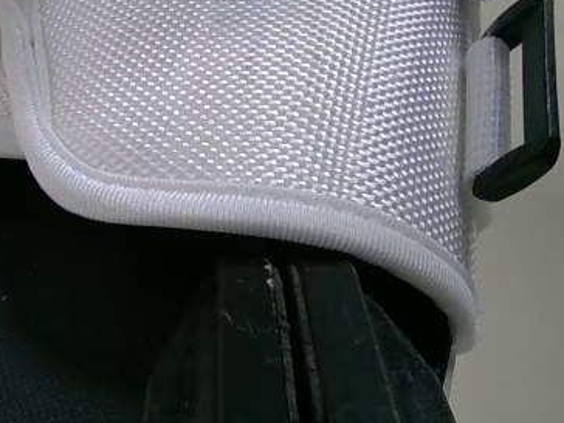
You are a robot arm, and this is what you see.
The camera sees the spot at 279,196 at a depth of 8.1 centimetres.
The distance of the spot at 279,196 from the spot at 335,155 is about 1.1 centimetres.
The camera is separated from the spot at 316,24 by 10.0 centimetres.
Seen from the camera, the spot at 11,409 lies at a depth of 9.2 centimetres.
The image puts the spot at 335,155 at a depth of 8.7 centimetres.
The z-distance from the camera to the spot at 364,192 is 8.5 centimetres.
